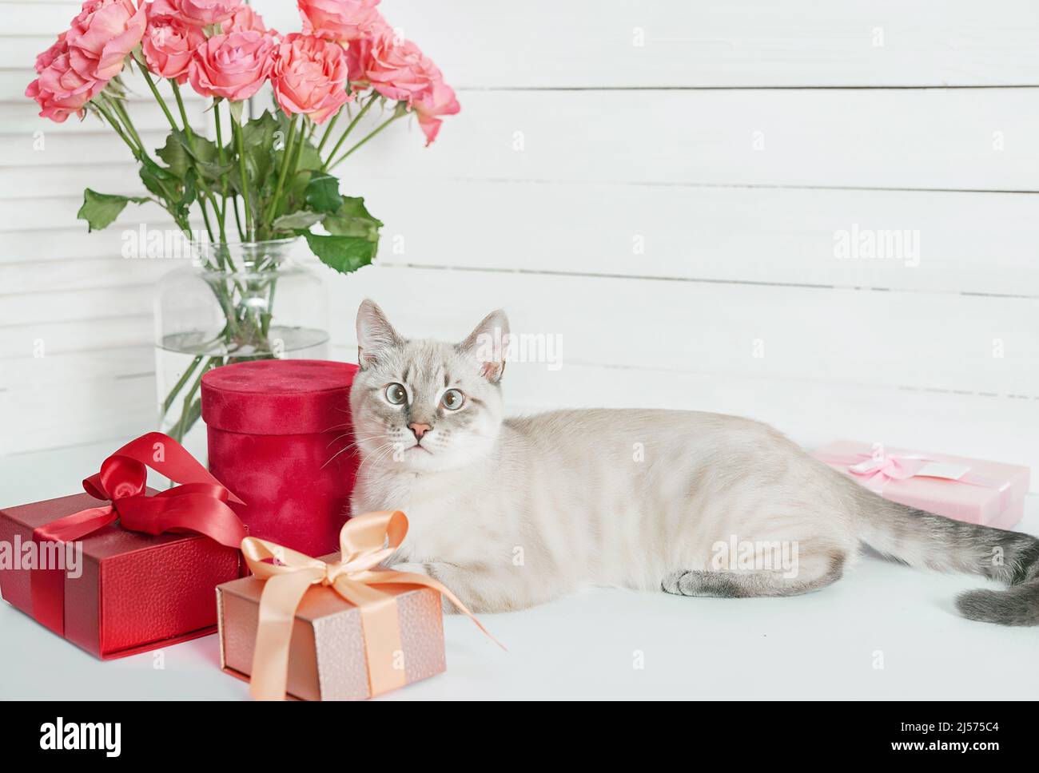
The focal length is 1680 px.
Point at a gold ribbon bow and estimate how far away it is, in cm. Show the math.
Position in the image: (346, 583)
Opposite edges: (256, 631), (431, 577)
Span in pixels = √((431 − 256)² + (631 − 577)²) = 183 px
Actual span ≈ 12.2 cm
Depth = focal length × actual span ÷ span in pixels = 1680 × 12.2 ÷ 183 = 112.0 cm
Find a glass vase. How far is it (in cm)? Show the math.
Position in the image: (232, 324)
Opposite edges: (159, 415), (298, 241)
Span in pixels = √((298 − 159)² + (415 − 241)²) = 223 px
Actual span ≈ 19.7 cm
Depth = focal length × actual span ÷ span in pixels = 1680 × 19.7 ÷ 223 = 148.4 cm
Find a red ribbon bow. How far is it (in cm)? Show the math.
Position in the image: (137, 510)
Opposite edges: (31, 572), (208, 471)
Span in pixels = √((208 − 31)² + (572 − 471)²) = 204 px
Actual span ≈ 14.6 cm
Depth = focal length × actual span ÷ span in pixels = 1680 × 14.6 ÷ 204 = 120.2 cm
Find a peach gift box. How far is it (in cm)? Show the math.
Position in the image: (331, 640)
Opposite edges: (220, 633), (443, 644)
Span in pixels = √((443 − 220)² + (644 − 633)²) = 223 px
Actual span ≈ 14.7 cm
Depth = focal length × actual span ÷ span in pixels = 1680 × 14.7 ÷ 223 = 110.7 cm
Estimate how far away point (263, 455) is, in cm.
129.7
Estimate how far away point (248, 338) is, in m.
1.47
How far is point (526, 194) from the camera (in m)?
1.69
